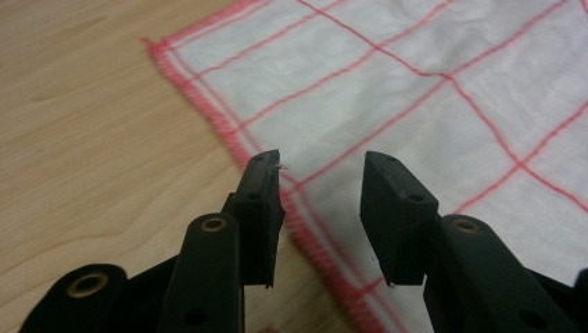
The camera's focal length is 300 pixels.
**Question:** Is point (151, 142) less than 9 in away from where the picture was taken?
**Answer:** yes

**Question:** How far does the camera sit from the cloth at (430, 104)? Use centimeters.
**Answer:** Depth: 14 cm.

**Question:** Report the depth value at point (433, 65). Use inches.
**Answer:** About 6 in.

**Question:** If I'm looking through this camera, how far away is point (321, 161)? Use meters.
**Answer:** About 0.13 m.

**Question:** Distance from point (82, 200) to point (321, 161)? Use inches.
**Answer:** About 4 in.

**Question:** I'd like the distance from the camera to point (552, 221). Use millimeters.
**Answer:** Close to 112 mm.

